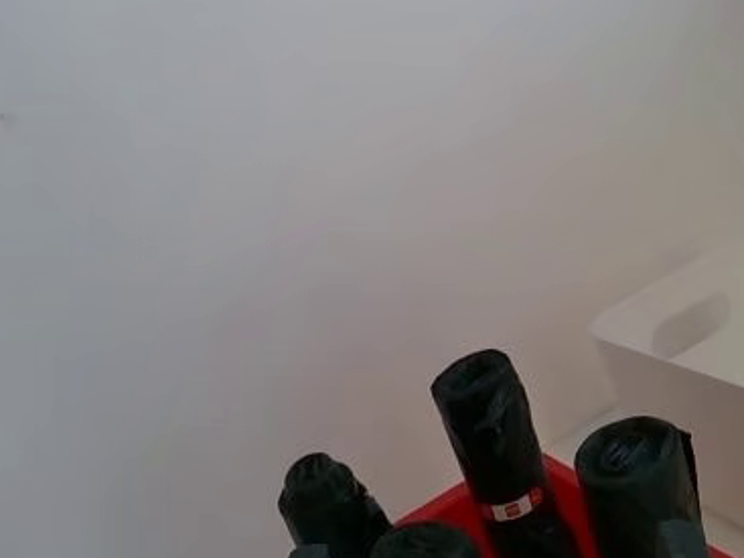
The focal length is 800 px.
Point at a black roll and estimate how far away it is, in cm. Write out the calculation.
Location: (479, 394)
Edges: (478, 502), (546, 476)
Span in the image = sqrt((546 - 478)^2 + (502 - 476)^2) = 73 px
True span ≈ 3.9 cm
Distance = focal length * true span / span in the image = 800 * 3.9 / 73 = 42.7 cm
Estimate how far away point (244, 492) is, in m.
0.52
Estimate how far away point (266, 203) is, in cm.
49.5
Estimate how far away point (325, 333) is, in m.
0.53
